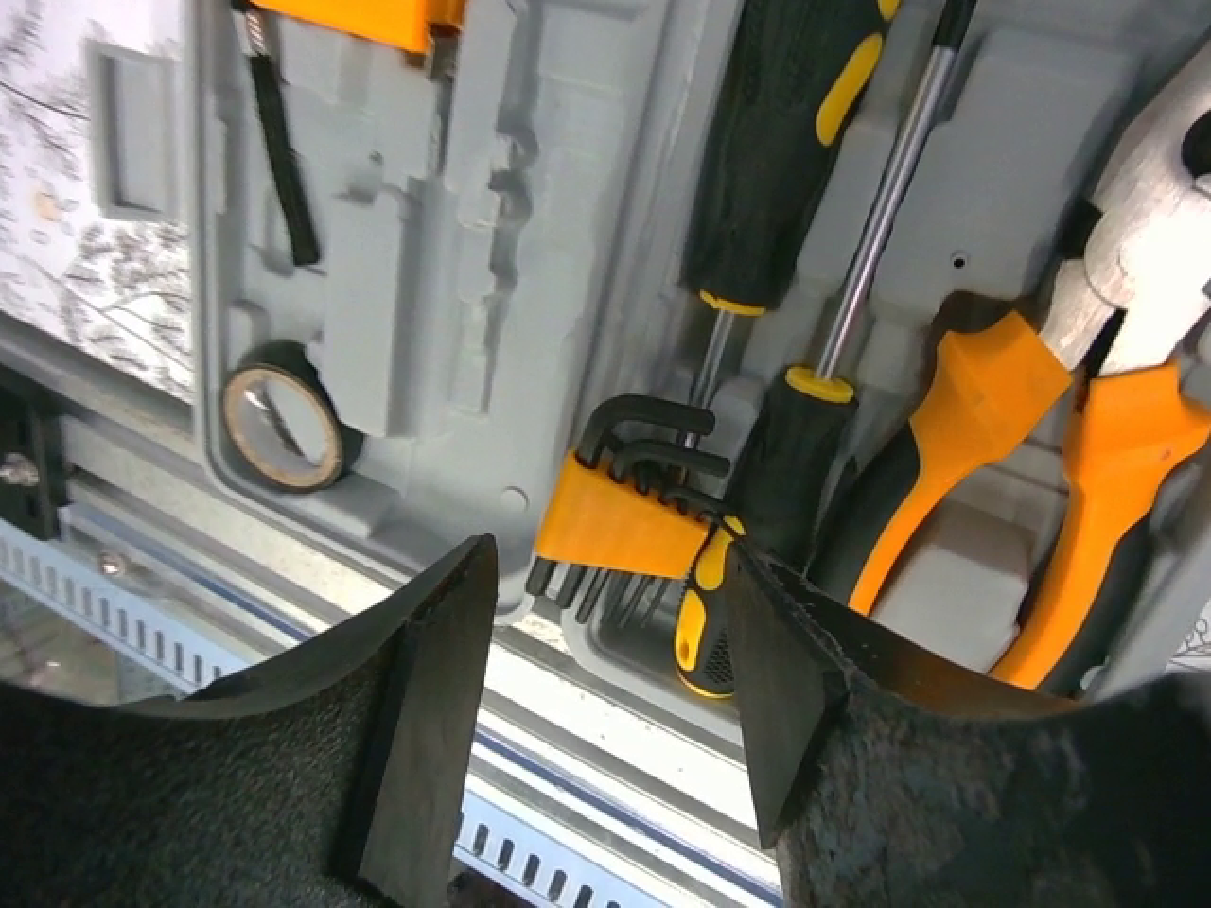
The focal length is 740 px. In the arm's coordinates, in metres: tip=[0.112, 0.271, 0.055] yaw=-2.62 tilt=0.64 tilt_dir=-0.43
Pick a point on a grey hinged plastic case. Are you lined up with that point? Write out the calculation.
Grey hinged plastic case: at (502, 203)
Spot straight below the gripper: (640, 521)
Offset right in the image ≈ -0.041 m
Offset up in the image ≈ 0.066 m
Image right, in the arm's axes = (cos(yaw), sin(yaw)) = (cos(-2.62), sin(-2.62)) = (-0.867, -0.498)
Image up, in the arm's axes = (-sin(yaw), cos(yaw)) = (0.498, -0.867)
Move = offset right * image right + offset up * image up = -0.041 * (-0.867, -0.498) + 0.066 * (0.498, -0.867) = (0.068, -0.037) m
Target = tip + move = (0.112, 0.271) + (0.068, -0.037) = (0.180, 0.234) m
Distance to move = sqrt(0.068^2 + (-0.037)^2) = 0.077 m
Lined up (within 0.02 m)? 0.077 >= 0.02, so no
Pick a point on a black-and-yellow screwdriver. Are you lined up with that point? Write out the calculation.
Black-and-yellow screwdriver: at (776, 487)
Spot straight below the gripper: (640, 521)
Offset right in the image ≈ 0.027 m
Offset up in the image ≈ 0.010 m
Image right, in the arm's axes = (cos(yaw), sin(yaw)) = (cos(-2.62), sin(-2.62)) = (-0.867, -0.498)
Image up, in the arm's axes = (-sin(yaw), cos(yaw)) = (0.498, -0.867)
Move = offset right * image right + offset up * image up = 0.027 * (-0.867, -0.498) + 0.010 * (0.498, -0.867) = (-0.018, -0.022) m
Target = tip + move = (0.112, 0.271) + (-0.018, -0.022) = (0.094, 0.249) m
Distance to move = sqrt((-0.018)^2 + (-0.022)^2) = 0.028 m
Lined up (within 0.02 m)? 0.028 >= 0.02, so no
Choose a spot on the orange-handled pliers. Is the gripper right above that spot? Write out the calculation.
Orange-handled pliers: at (1141, 265)
Spot straight below the gripper: (640, 521)
Offset right in the image ≈ 0.084 m
Offset up in the image ≈ 0.058 m
Image right, in the arm's axes = (cos(yaw), sin(yaw)) = (cos(-2.62), sin(-2.62)) = (-0.867, -0.498)
Image up, in the arm's axes = (-sin(yaw), cos(yaw)) = (0.498, -0.867)
Move = offset right * image right + offset up * image up = 0.084 * (-0.867, -0.498) + 0.058 * (0.498, -0.867) = (-0.044, -0.092) m
Target = tip + move = (0.112, 0.271) + (-0.044, -0.092) = (0.068, 0.179) m
Distance to move = sqrt((-0.044)^2 + (-0.092)^2) = 0.102 m
Lined up (within 0.02 m)? 0.102 >= 0.02, so no
